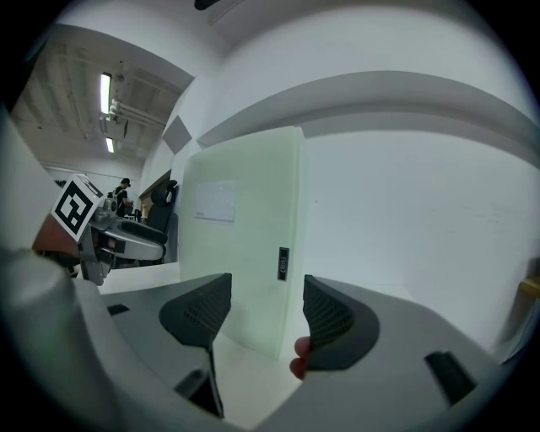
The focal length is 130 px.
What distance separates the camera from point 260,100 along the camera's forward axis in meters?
0.45

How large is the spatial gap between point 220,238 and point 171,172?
3.750 ft

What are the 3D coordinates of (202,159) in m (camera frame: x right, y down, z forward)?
(-0.121, -0.093, 0.197)

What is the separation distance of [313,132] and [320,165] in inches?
6.40

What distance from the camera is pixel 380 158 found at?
0.35 meters

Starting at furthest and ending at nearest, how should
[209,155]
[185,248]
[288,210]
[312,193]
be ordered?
[312,193] > [185,248] > [209,155] > [288,210]

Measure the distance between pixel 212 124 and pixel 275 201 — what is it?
81.4 centimetres

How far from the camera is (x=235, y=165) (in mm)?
161

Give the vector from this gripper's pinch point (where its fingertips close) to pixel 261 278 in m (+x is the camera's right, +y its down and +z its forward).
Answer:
(-0.004, 0.025, 0.034)

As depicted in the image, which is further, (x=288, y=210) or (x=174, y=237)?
(x=174, y=237)

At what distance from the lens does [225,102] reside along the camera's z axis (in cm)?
59.9

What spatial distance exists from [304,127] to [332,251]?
0.54 m

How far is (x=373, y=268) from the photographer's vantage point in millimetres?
338

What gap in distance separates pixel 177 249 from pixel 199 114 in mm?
963

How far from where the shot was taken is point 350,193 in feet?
1.32

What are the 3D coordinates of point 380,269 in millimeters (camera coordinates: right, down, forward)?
(362, 191, 324)

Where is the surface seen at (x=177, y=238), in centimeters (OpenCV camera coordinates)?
(-58.8, 16.5, 68.7)

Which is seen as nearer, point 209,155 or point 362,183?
point 209,155

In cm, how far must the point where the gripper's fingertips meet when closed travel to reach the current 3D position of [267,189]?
8.6

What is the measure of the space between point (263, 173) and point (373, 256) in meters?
0.45

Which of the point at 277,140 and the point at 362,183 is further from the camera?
the point at 362,183

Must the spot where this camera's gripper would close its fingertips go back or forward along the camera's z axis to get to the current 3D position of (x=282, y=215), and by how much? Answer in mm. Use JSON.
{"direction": "forward", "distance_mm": 26}

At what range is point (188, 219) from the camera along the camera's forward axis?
0.21 m

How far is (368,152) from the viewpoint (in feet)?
1.21

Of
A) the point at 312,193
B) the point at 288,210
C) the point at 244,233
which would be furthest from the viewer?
the point at 312,193

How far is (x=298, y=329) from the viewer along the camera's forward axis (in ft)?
0.91

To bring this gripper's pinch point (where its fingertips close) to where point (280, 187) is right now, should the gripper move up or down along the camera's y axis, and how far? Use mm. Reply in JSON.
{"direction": "up", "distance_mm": 79}
